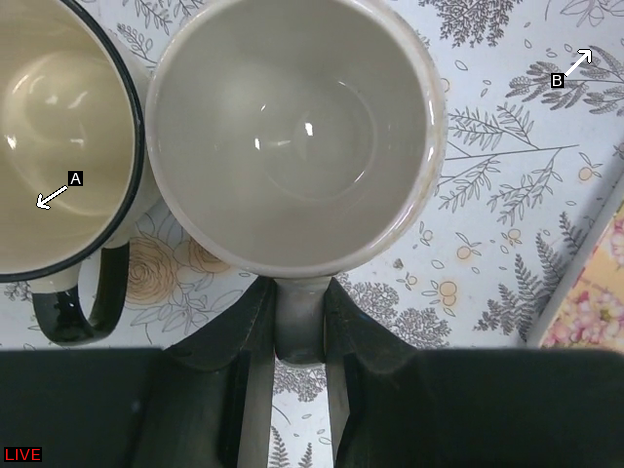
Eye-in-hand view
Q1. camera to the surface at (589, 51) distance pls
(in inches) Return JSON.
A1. {"result_in": 8.3}

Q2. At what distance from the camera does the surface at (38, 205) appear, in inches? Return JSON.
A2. {"result_in": 7.3}

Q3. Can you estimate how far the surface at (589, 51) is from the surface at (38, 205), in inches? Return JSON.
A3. {"result_in": 12.0}

